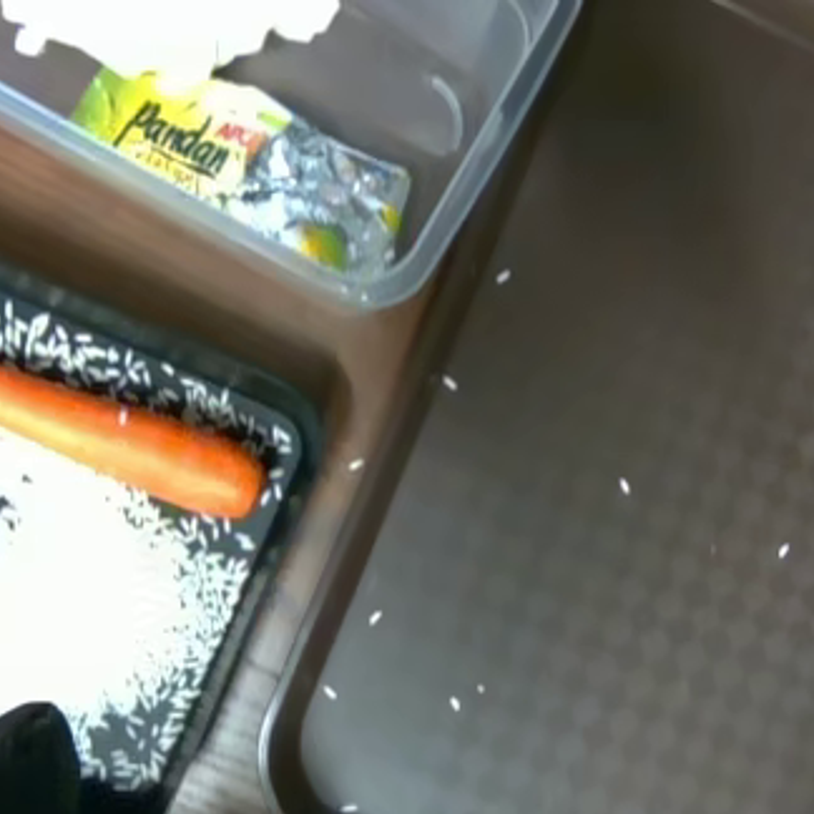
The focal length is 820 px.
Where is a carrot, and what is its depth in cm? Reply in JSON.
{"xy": [146, 450], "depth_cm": 29.8}
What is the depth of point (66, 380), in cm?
31.7
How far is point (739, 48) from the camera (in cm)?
35.5
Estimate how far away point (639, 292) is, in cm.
34.8
